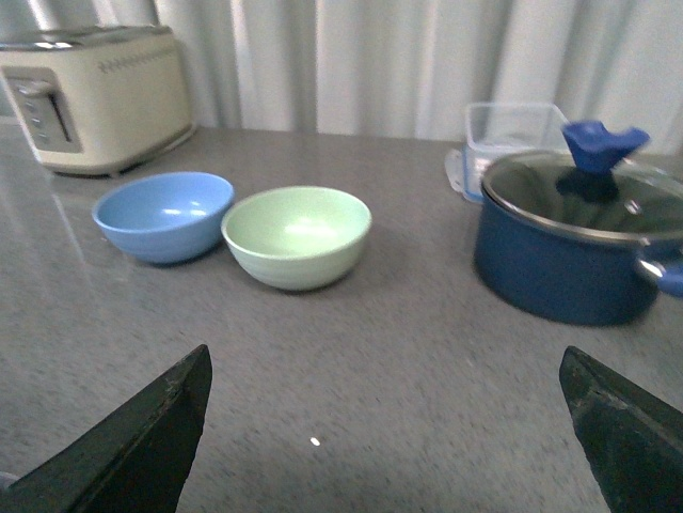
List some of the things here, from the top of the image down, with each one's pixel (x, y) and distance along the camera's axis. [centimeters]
1. beige toaster: [88, 100], 54.5 cm
2. clear plastic container: [494, 130], 70.3 cm
3. blue bowl: [176, 217], 47.8 cm
4. green bowl: [298, 237], 43.7 cm

